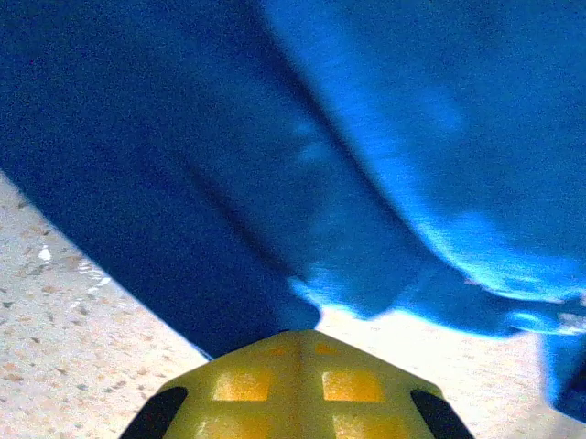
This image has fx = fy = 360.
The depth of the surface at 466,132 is 0.10 m.
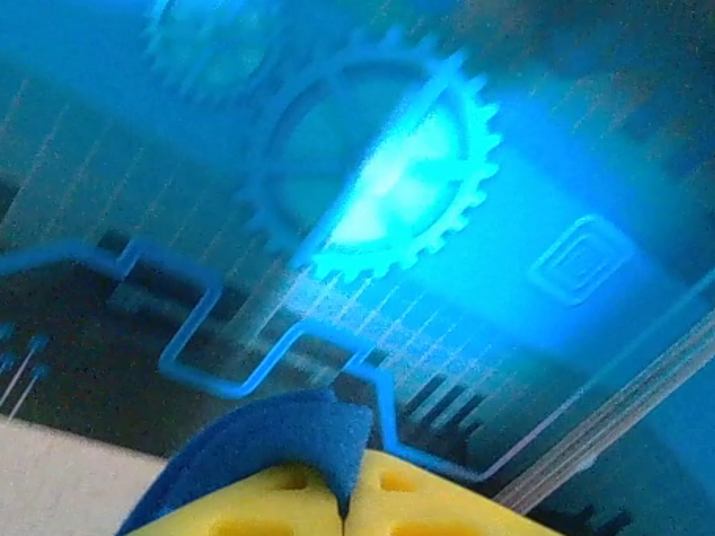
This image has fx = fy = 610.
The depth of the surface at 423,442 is 0.93 m.
